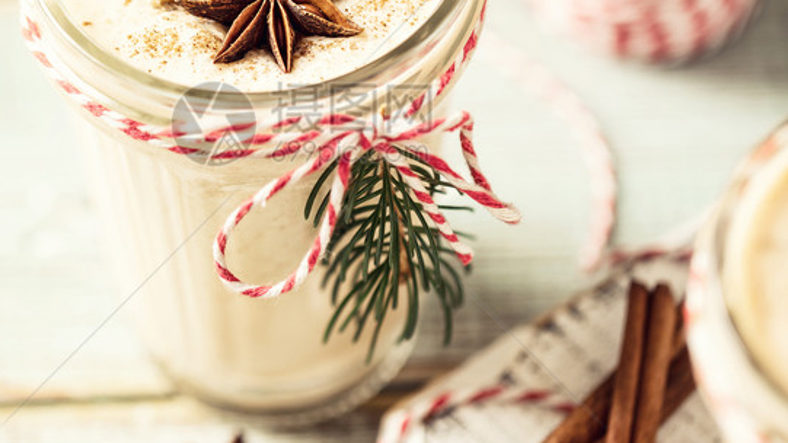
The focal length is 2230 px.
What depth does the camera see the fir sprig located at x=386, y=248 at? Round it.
40 cm
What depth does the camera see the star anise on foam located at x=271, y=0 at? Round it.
38 cm
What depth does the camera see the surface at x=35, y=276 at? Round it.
48 cm
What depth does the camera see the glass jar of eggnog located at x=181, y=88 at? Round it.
37 cm
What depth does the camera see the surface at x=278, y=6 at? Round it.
38 cm
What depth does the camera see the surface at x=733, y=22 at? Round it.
50 cm
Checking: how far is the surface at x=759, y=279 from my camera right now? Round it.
35 cm
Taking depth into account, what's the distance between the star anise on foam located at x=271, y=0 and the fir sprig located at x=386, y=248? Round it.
5 cm
